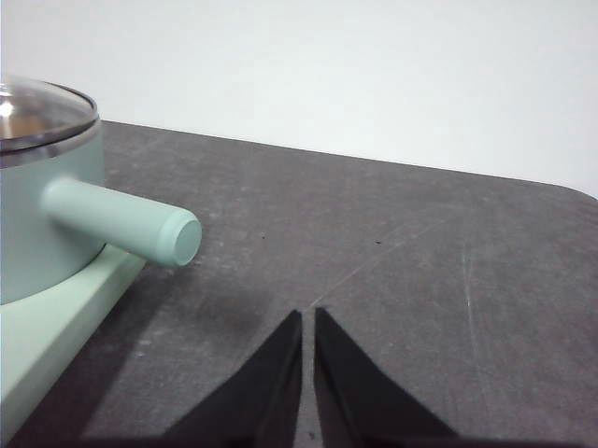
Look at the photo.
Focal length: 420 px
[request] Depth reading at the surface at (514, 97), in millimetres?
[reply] 668 millimetres
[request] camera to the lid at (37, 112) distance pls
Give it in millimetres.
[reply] 307 millimetres
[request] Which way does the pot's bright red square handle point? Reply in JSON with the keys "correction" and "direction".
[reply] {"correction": "The handle is pale green and rounded, not bright red and square.", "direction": "towards the right"}
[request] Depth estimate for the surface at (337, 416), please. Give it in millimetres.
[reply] 84 millimetres
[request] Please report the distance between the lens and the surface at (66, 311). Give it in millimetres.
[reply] 238 millimetres
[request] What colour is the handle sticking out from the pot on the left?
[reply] Pale mint green
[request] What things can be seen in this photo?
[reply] A pot with a handle and a lid sits on a pale base at the left, on a dark surface in front of a white background, with dark gripper fingers at the bottom.
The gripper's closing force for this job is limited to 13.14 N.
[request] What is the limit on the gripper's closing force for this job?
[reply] The gripper's closing force is limited to 13.14 N.
